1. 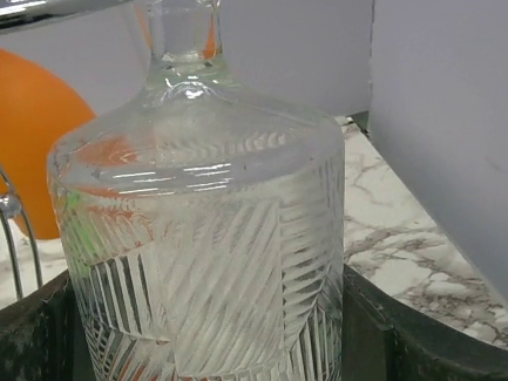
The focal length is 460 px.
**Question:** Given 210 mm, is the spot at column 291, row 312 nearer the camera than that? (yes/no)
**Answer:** Yes.

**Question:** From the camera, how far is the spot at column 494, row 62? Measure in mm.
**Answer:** ~419 mm.

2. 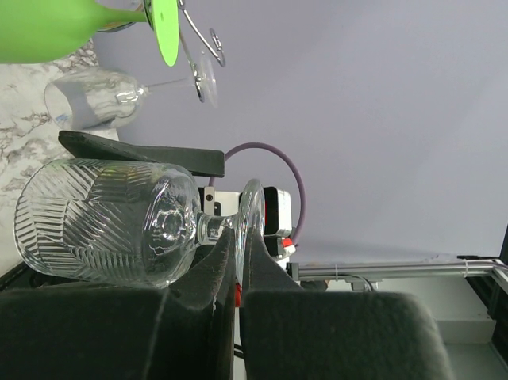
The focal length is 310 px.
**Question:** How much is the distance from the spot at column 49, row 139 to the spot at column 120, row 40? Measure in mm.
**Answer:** ~313 mm.

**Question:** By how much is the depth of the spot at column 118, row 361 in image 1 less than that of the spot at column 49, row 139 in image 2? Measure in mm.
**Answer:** 449 mm.

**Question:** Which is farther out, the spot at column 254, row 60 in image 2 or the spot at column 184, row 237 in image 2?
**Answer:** The spot at column 254, row 60 in image 2.

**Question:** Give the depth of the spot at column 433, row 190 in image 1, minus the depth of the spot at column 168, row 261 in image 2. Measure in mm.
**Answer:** 414 mm.

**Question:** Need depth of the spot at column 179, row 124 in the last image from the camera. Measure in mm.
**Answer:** ~776 mm.

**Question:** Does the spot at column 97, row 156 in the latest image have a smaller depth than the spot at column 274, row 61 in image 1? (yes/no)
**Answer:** Yes.

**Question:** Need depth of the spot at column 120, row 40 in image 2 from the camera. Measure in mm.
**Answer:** ~716 mm.

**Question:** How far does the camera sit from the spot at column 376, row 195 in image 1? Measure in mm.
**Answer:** ~543 mm.

